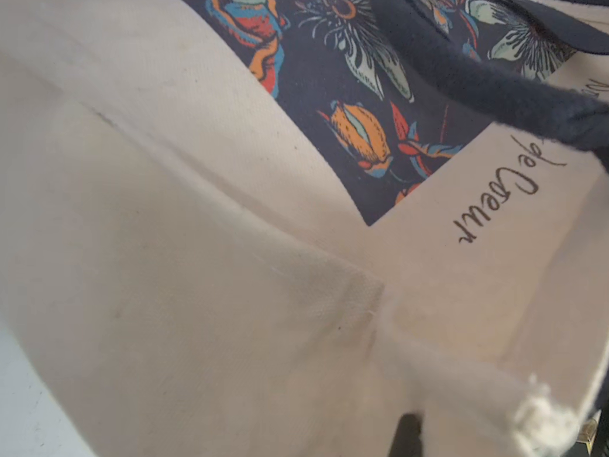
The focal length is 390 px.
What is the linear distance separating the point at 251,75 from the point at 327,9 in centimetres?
8.0

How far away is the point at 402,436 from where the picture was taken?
0.256 feet

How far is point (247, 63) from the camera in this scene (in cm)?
20.6

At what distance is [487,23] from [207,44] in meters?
0.193

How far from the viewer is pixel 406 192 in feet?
0.633

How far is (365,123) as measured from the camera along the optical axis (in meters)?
0.209

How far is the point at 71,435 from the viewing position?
8.36 inches

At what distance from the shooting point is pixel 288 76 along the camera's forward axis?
0.209 metres

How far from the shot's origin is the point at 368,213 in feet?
0.616

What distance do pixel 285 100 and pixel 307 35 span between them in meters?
0.047

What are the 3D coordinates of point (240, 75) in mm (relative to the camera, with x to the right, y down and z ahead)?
(-30, -70, 202)

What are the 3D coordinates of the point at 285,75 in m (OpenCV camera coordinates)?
(-0.008, -0.073, 0.209)

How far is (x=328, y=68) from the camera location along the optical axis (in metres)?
0.218

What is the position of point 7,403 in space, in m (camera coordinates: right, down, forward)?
(-0.138, 0.078, 0.203)

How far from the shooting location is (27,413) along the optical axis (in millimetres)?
206
